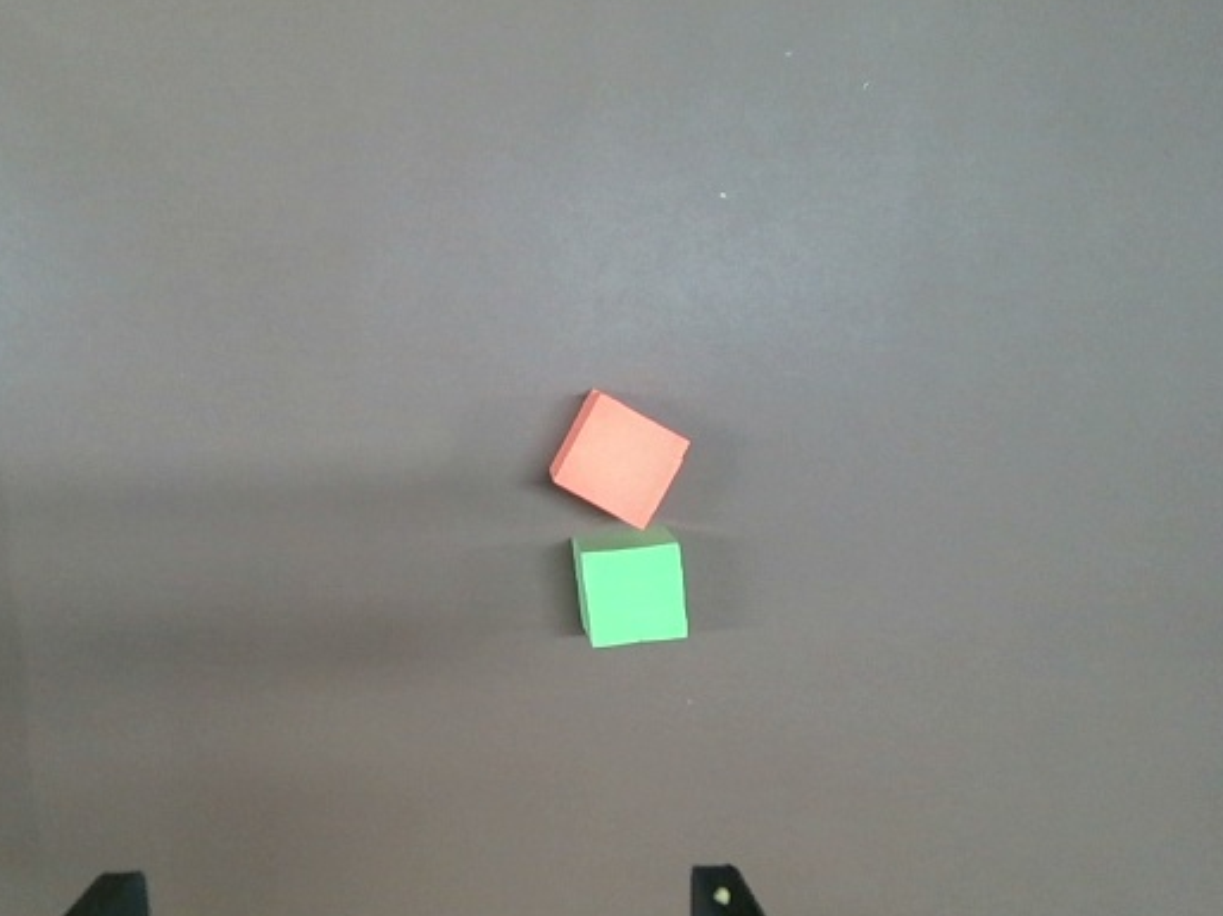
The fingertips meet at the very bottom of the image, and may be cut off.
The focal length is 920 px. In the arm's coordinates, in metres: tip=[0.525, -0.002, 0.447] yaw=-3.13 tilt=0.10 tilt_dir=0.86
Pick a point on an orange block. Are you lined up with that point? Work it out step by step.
Orange block: pixel (617, 460)
Spot straight below the gripper: (507, 504)
Gap right in the image ≈ 0.065 m
Gap up in the image ≈ 0.034 m
Image right, in the arm's axes = (cos(yaw), sin(yaw)) = (cos(-3.13), sin(-3.13)) = (-1.000, -0.012)
Image up, in the arm's axes = (-sin(yaw), cos(yaw)) = (0.012, -1.000)
Move = gap right × image right + gap up × image up = 0.065 × (-1.000, -0.012) + 0.034 × (0.012, -1.000) = (-0.065, -0.035) m
New position = tip + move = (0.525, -0.002) + (-0.065, -0.035) = (0.460, -0.037) m
Length of the move = √((-0.065)² + (-0.035)²) = 0.074 m
Lined up (within 0.02 m)? 0.074 ≥ 0.02, so no
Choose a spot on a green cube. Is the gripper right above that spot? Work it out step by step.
Green cube: pixel (629, 572)
Spot straight below the gripper: (507, 504)
Gap right in the image ≈ 0.074 m
Gap up in the image ≈ -0.032 m
Image right, in the arm's axes = (cos(yaw), sin(yaw)) = (cos(-3.13), sin(-3.13)) = (-1.000, -0.012)
Image up, in the arm's axes = (-sin(yaw), cos(yaw)) = (0.012, -1.000)
Move = gap right × image right + gap up × image up = 0.074 × (-1.000, -0.012) + (-0.032) × (0.012, -1.000) = (-0.074, 0.031) m
New position = tip + move = (0.525, -0.002) + (-0.074, 0.031) = (0.451, 0.029) m
Length of the move = √((-0.074)² + 0.031²) = 0.080 m
Lined up (within 0.02 m)? 0.080 ≥ 0.02, so no
